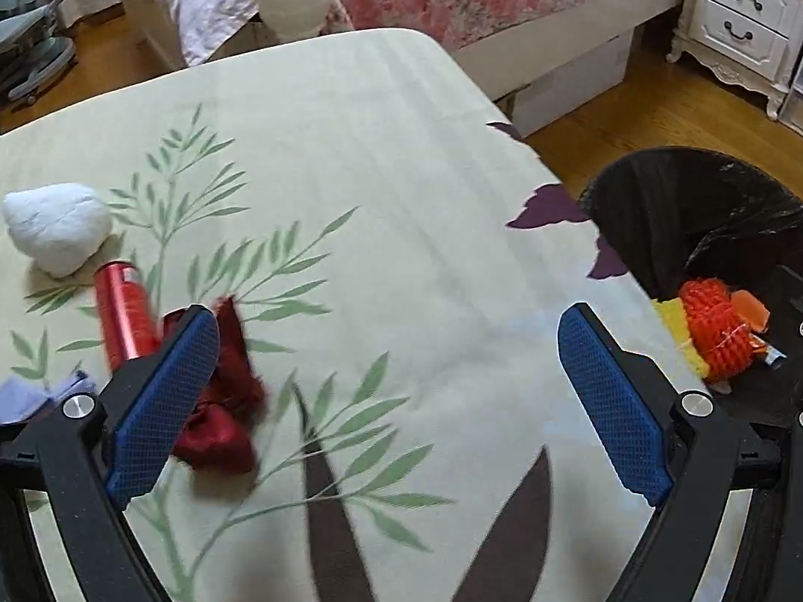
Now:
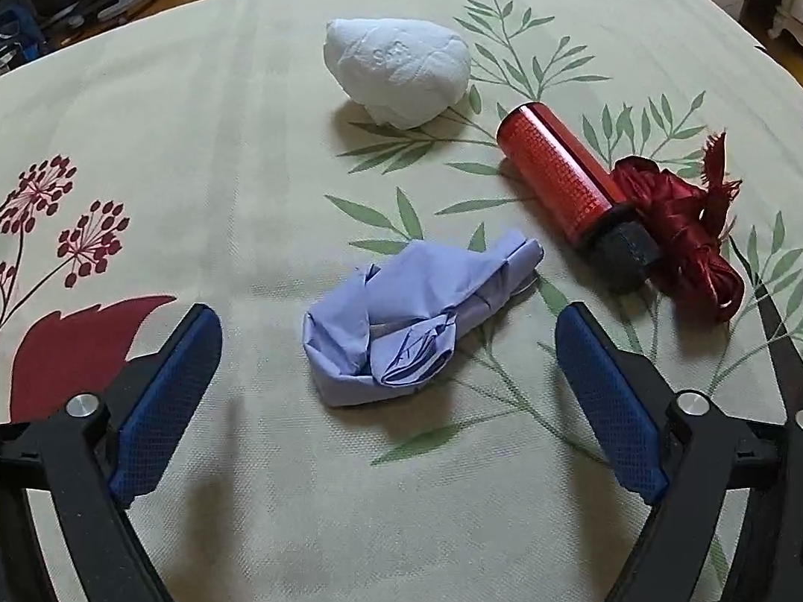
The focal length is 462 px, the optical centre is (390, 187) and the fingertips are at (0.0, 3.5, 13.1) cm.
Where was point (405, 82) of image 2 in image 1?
[42, 246]
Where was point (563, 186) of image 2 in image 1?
[108, 340]
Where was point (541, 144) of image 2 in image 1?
[110, 298]
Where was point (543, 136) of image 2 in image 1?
[113, 291]
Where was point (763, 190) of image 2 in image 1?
[373, 327]
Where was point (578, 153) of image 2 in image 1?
[137, 305]
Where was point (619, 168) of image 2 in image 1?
[171, 318]
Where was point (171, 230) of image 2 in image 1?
out of view
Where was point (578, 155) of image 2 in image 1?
[134, 308]
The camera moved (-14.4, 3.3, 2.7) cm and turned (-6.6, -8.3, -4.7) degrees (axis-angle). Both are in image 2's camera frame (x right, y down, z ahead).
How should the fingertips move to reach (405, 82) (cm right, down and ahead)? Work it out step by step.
Same point in image 1: (42, 246)
Lens distortion: too large to triangulate
Depth by eye: about 16.6 cm
Right of the camera = (x - centre x) * depth / focal length = (405 - 390) * 16.6 / 462 = 0.5 cm
Down from the camera = (y - centre y) * depth / focal length = (82 - 187) * 16.6 / 462 = -3.8 cm
Offset = (right, down, depth) - fingertips = (0.5, -3.8, 16.6) - (0.0, 3.5, 13.1) = (0.5, -7.3, 3.5) cm
Is that point where the fingertips would close? no
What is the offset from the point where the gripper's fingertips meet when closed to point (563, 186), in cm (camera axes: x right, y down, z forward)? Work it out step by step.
Same point in image 1: (108, 340)
Lens distortion: too large to triangulate
Depth by eye: about 13.9 cm
Right of the camera: about 5.5 cm
Down from the camera: about 0.0 cm
Offset = (right, down, depth) - fingertips = (5.5, 0.0, 13.9) - (0.0, 3.5, 13.1) = (5.5, -3.5, 0.8) cm
Is that point where the fingertips would close? no
